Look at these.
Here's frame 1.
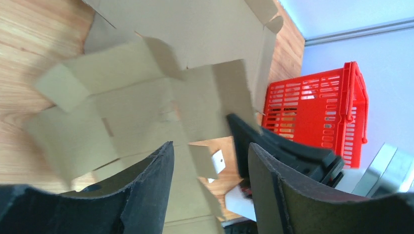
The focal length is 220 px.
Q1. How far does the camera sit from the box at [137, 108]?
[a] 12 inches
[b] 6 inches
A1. a

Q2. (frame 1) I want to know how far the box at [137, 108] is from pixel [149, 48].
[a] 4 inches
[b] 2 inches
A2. a

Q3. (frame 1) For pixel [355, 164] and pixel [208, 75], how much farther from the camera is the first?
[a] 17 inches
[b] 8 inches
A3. a

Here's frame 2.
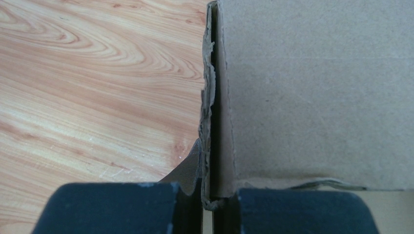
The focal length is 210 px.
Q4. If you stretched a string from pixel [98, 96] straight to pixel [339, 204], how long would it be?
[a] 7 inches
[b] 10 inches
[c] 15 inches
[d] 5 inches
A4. b

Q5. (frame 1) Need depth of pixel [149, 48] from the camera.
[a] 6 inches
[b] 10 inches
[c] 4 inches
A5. b

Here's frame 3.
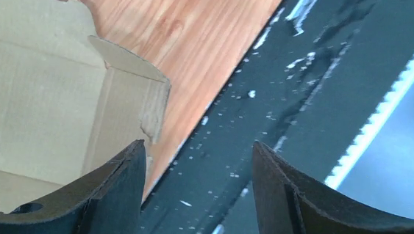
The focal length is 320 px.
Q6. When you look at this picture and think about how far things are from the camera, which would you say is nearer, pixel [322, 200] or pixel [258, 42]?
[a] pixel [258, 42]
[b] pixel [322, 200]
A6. b

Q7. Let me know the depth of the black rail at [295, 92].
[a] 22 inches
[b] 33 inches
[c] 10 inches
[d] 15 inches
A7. c

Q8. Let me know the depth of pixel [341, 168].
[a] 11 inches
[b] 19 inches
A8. a

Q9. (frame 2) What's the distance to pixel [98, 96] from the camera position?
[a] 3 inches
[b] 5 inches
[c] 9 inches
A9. c

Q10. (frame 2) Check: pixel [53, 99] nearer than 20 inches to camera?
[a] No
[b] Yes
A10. b

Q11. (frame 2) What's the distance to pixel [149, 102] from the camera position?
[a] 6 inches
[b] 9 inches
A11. b

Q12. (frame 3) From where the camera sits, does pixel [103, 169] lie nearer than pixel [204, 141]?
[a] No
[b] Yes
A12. b

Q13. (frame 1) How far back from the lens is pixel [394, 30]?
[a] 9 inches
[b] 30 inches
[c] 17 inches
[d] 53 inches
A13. b

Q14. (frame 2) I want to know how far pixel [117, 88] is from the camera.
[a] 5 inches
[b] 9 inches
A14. b

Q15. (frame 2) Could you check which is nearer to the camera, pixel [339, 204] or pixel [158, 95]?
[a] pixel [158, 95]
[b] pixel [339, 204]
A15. b

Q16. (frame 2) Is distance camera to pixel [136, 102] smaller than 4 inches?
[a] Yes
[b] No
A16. b

